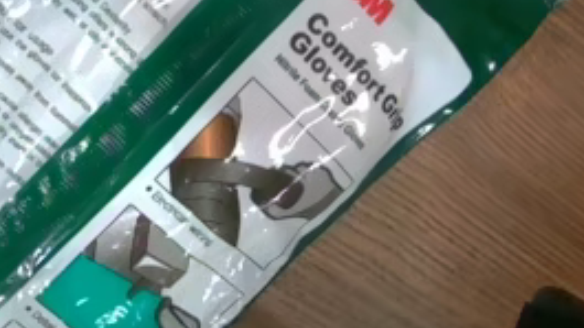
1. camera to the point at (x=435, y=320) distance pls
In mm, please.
265 millimeters, roughly.
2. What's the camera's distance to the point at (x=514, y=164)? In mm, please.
255 millimeters, roughly.
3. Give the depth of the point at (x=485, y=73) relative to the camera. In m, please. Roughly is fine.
Close to 0.23 meters.
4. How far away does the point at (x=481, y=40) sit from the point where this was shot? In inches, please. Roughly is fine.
Estimated at 9 inches.
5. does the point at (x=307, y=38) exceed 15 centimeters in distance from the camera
yes
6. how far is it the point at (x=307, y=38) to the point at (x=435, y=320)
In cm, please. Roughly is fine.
Somewhere around 12 centimeters.
